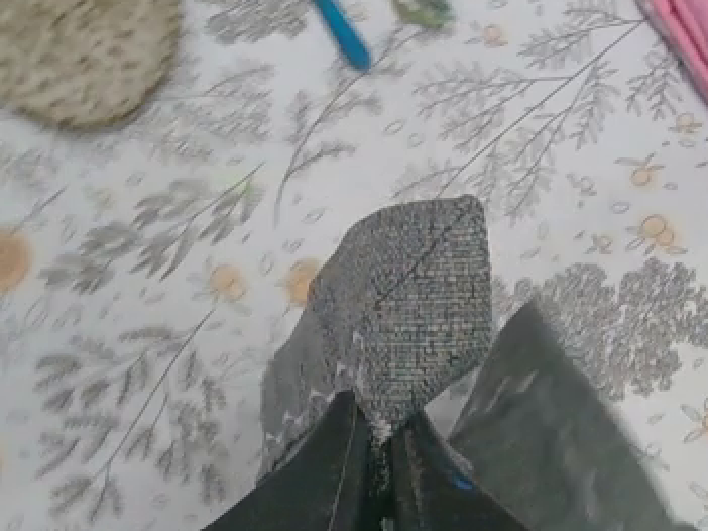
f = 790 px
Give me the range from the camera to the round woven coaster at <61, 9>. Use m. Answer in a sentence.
It's 0.375m away.
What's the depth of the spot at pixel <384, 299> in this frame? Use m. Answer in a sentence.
I'd say 0.137m.
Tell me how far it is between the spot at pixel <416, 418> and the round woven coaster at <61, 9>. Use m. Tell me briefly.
Best guess: 0.320m.
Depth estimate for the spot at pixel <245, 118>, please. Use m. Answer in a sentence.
I'd say 0.375m.
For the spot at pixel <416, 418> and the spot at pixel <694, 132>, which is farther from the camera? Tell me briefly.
The spot at pixel <694, 132>, I'd say.
